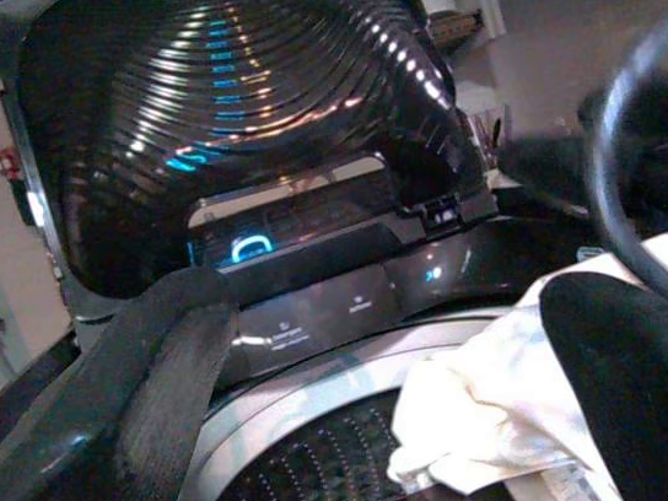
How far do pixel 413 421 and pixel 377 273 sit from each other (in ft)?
1.164

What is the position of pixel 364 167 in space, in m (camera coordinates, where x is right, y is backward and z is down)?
(0.035, -0.583, -0.096)

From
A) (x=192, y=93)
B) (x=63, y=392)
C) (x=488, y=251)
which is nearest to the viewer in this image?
(x=63, y=392)

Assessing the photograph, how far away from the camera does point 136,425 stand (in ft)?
0.212

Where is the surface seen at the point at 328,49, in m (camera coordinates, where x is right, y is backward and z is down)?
(-0.006, -0.540, -0.218)

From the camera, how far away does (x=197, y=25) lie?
20.84 inches

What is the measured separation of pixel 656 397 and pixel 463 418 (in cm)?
17.1

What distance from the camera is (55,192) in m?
0.500

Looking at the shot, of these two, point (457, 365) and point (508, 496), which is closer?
point (508, 496)

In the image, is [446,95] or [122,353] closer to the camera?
[122,353]

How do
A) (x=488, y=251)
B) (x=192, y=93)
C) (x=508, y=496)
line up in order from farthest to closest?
(x=488, y=251)
(x=192, y=93)
(x=508, y=496)

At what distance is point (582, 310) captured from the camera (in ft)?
0.282

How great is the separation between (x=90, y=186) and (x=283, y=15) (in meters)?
0.269

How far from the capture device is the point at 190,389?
81 mm

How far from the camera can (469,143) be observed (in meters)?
0.590

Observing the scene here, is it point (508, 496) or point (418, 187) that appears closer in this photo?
point (508, 496)

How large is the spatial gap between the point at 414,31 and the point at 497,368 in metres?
0.451

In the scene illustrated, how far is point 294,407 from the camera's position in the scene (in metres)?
0.662

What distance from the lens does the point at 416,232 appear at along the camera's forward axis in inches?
23.55

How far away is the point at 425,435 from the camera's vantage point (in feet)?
0.794

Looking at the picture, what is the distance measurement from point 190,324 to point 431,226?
21.25 inches

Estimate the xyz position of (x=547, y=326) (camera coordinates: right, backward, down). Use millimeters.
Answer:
(44, -103, 16)

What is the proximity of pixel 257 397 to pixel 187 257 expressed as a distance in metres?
0.201
